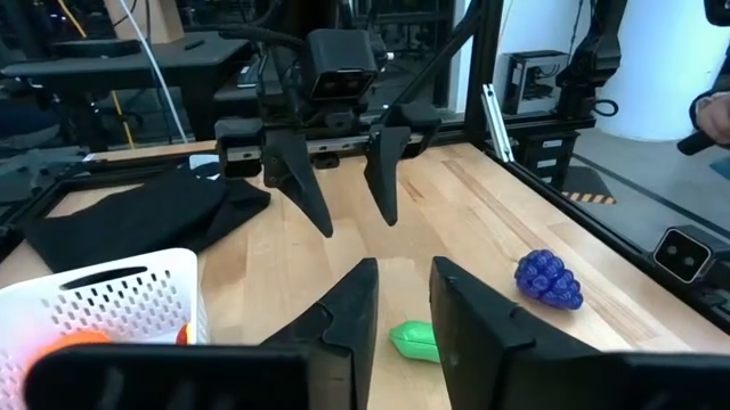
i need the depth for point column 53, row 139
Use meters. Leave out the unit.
2.601
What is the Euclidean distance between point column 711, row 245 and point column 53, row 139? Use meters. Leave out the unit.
3.460
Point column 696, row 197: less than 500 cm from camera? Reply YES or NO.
YES
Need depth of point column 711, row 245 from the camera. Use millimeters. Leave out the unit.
348
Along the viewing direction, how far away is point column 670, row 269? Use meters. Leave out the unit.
0.378
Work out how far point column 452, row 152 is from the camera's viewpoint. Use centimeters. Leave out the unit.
70.3
